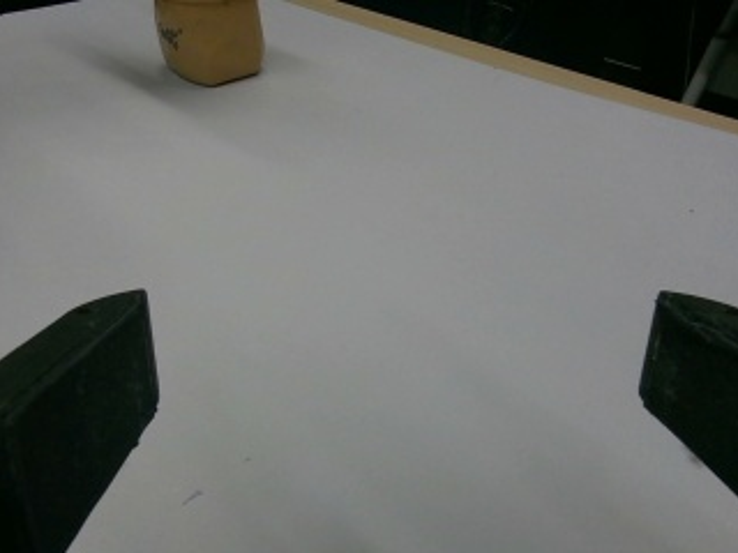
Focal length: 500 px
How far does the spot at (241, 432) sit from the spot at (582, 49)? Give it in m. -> 1.837 m
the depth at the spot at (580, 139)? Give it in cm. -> 32.9 cm
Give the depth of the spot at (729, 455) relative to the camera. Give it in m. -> 0.076 m
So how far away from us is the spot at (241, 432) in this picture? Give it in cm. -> 16.5 cm
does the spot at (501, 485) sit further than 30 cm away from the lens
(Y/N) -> N
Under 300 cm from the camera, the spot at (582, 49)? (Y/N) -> Y
